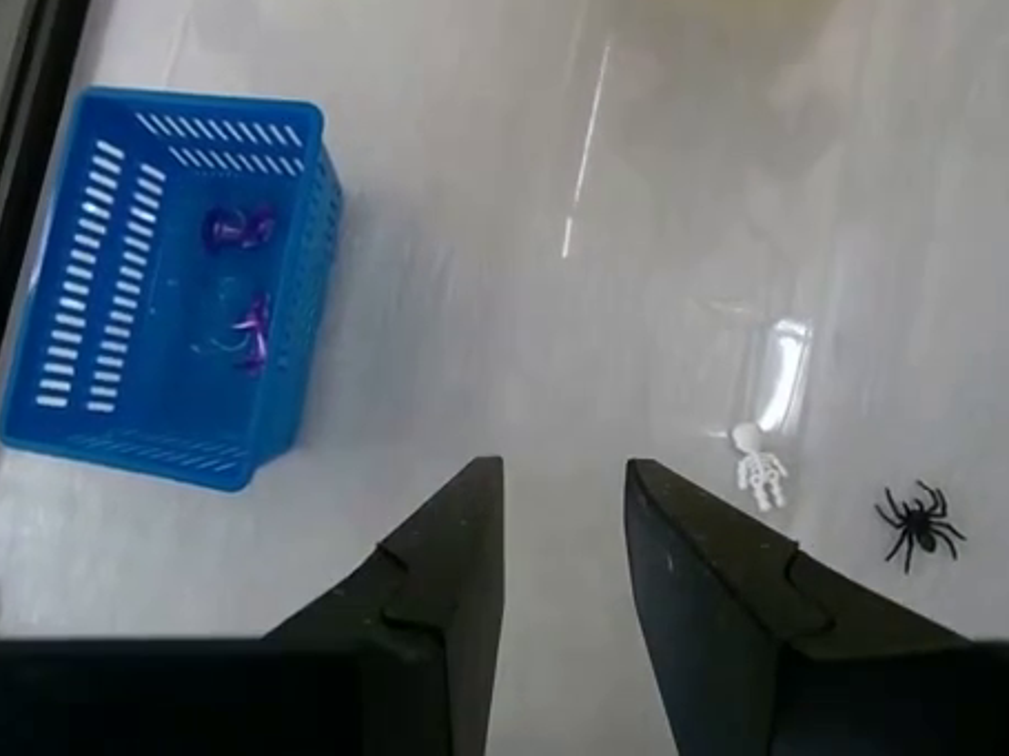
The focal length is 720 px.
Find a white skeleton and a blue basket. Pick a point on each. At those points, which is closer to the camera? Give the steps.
White skeleton: pixel (763, 471), depth ≈ 28.6 cm
Blue basket: pixel (136, 397), depth ≈ 33.2 cm
Comparison: 28.6 < 33.2
Closer to the camera: white skeleton
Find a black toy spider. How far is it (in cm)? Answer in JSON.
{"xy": [921, 522], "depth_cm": 27.3}
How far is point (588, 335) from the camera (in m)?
0.306
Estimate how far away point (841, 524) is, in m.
0.279
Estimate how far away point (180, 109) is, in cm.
29.4
